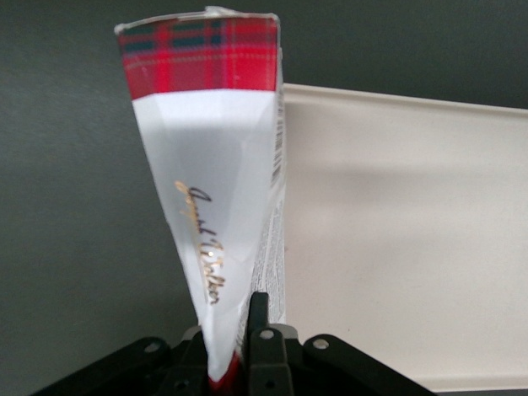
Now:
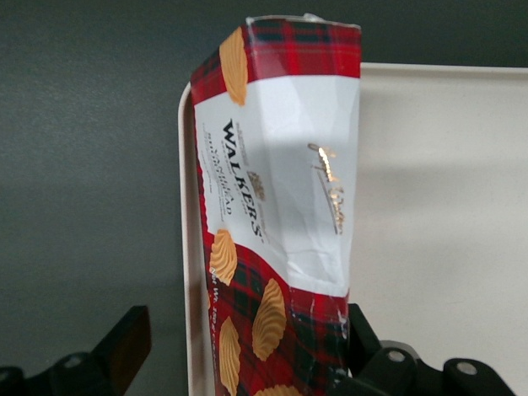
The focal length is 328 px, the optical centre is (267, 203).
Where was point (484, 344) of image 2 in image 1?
[435, 321]
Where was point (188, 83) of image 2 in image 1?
hidden
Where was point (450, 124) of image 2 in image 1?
[421, 144]
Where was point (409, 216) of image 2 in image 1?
[384, 216]
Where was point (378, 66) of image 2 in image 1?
[367, 94]
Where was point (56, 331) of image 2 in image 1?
[85, 298]
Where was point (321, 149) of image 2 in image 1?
moved
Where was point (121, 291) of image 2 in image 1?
[144, 267]
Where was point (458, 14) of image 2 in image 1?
[431, 58]
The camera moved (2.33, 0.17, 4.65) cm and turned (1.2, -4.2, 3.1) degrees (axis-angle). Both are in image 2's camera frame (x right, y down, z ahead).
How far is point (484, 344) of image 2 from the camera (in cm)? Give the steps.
Match in image 1: (435, 321)
Lens distortion: small
Without the rotation = (435, 321) rotated by (-1.2, 4.2, -3.1) degrees = (475, 324)
Shift in y = 324 - 344 = -20 px
Pixels from centre = 324 - 203 = 121 px
Depth = (focal length * move down - pixels from centre * move ahead) / shift = (328 * 0.17 - 121 * 4.65) / (-20) = (55.76 - 562.65) / (-20) = -506.89 / (-20) = 25.3 cm
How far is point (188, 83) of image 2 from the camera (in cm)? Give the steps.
Match in image 1: hidden, so can't triangulate
Estimated depth ~ 19.6 cm
